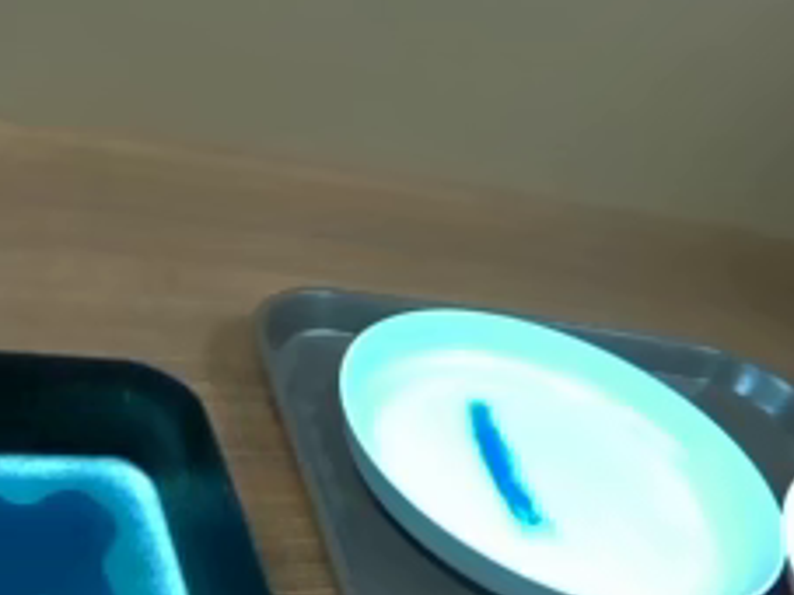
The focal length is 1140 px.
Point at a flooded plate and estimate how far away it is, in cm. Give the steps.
Location: (543, 463)
Edge pixels: (341, 368), (769, 582)
Apparent span = √((769 − 341)² + (582 − 368)²) = 479 px
True span ≈ 18.0 cm
Distance from the camera = focal length × true span / apparent span = 1140 × 18.0 / 479 = 42.8 cm
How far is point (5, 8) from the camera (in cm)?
57.1
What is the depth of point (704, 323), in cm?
65.4
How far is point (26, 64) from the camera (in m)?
0.591
